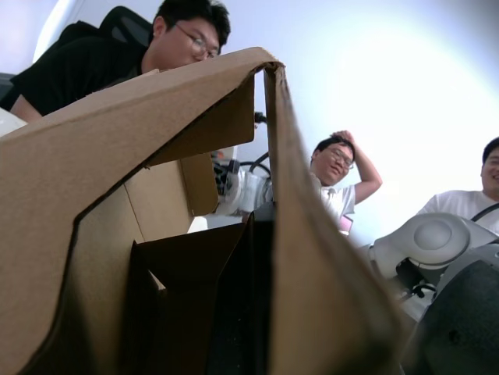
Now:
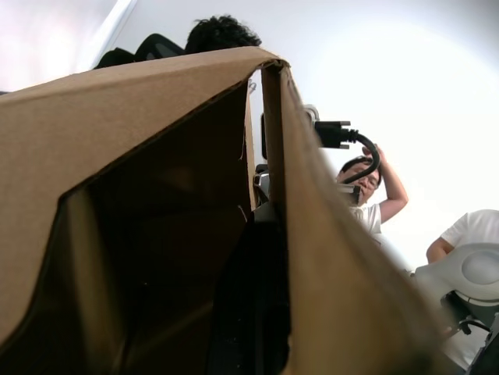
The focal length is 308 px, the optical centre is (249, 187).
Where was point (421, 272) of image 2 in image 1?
[379, 243]
